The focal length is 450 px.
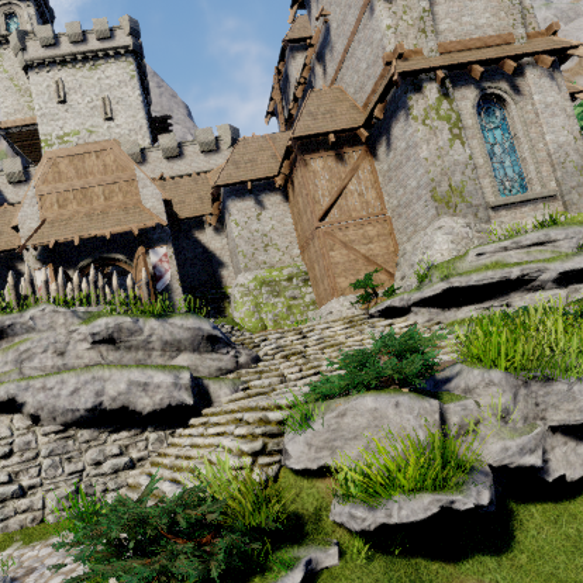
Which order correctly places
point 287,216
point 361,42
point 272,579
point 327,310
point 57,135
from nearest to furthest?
point 272,579, point 327,310, point 361,42, point 287,216, point 57,135

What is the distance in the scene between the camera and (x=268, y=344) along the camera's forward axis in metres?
14.4

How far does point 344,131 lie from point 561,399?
592 inches

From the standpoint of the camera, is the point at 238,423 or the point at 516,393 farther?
the point at 238,423

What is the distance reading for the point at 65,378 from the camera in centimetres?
1003

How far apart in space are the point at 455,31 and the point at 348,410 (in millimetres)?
16548

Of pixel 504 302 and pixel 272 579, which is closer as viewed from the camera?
pixel 272 579

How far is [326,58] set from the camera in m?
22.9

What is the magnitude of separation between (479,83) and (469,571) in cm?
1647

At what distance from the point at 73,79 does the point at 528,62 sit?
3939 cm

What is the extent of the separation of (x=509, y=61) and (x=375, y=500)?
1699 centimetres

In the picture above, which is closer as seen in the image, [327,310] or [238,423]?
[238,423]

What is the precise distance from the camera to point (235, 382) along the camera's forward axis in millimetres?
11866

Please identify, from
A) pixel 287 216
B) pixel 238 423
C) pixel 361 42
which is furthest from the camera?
pixel 287 216

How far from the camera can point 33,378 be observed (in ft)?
32.5

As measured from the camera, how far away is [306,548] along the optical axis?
5306 millimetres

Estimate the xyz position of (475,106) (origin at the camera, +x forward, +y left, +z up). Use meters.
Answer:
(17.27, -6.20, 6.27)

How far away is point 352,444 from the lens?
604 cm

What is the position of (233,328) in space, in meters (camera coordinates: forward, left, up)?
(18.23, 2.46, -1.58)

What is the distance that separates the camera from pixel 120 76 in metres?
43.2

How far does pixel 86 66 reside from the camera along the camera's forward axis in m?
42.8

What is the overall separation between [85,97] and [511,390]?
4618 cm

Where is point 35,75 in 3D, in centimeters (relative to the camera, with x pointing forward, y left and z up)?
(4159, 2384, 1987)
